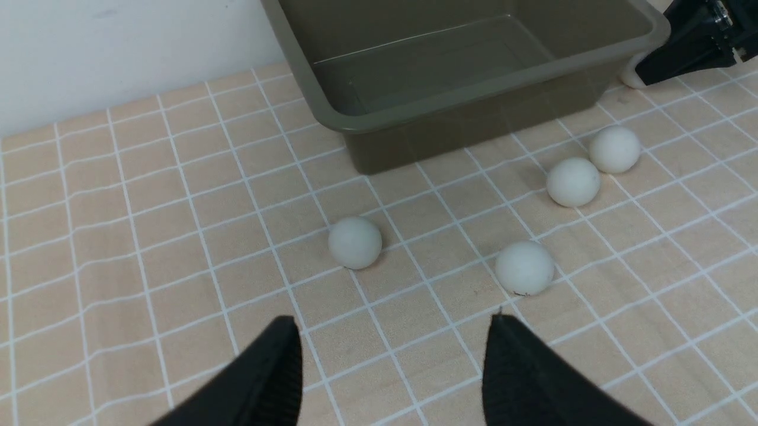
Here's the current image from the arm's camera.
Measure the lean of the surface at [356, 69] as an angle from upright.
About 90°.
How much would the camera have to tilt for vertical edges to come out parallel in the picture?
About 52°.
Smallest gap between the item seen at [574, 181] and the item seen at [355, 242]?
About 144 mm.
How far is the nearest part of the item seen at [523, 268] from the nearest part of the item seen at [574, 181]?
About 65 mm.
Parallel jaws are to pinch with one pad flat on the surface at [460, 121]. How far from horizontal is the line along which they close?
About 14°.
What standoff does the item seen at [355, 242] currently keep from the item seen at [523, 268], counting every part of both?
About 83 mm.
